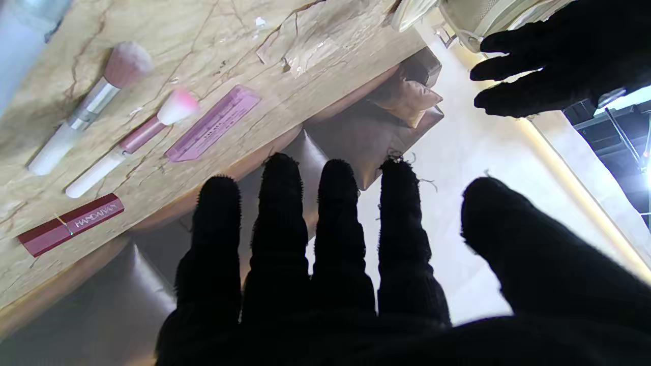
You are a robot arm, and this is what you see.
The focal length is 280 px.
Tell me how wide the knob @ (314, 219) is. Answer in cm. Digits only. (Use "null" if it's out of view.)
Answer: null
What distance separates the red box @ (71, 224) from the camera, in cm? Digits only. (Use "null" if it's out of view.)
Answer: 27.6
